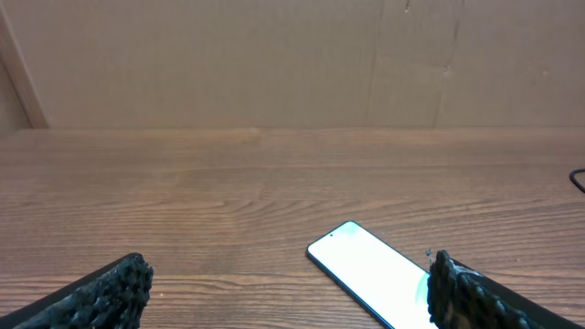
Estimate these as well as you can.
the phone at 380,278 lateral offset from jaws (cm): right: 8.5
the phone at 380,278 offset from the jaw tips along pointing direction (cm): 14.0
